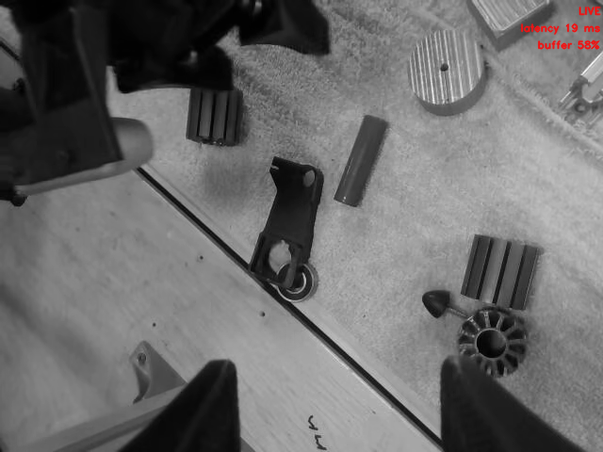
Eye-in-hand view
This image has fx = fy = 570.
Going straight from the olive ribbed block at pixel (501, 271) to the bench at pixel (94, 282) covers three hundred thirty-six millimetres.
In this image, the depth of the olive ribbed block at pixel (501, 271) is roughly three hundred forty-nine millimetres.
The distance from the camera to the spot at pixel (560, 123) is three hundred seventy-four millimetres.
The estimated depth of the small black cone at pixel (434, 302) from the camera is three hundred eighty-four millimetres.
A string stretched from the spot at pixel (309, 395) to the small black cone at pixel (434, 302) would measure one hundred eighteen millimetres.
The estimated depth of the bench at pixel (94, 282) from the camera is four hundred ninety-seven millimetres.
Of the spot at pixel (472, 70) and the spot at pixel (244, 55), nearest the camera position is the spot at pixel (472, 70).
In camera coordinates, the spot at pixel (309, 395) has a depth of four hundred twenty-four millimetres.
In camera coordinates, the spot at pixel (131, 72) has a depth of two hundred fifty-nine millimetres.
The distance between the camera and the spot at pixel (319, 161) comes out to four hundred thirty-two millimetres.
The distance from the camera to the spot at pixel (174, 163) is four hundred seventy-six millimetres.
